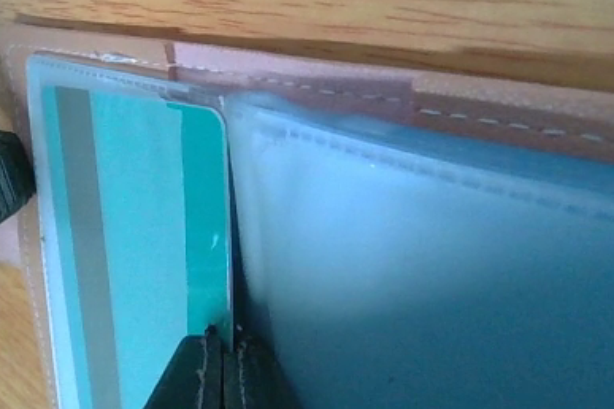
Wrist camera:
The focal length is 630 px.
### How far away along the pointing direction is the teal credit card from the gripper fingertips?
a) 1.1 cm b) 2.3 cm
b)

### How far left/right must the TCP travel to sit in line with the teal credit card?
left by 1.6 cm

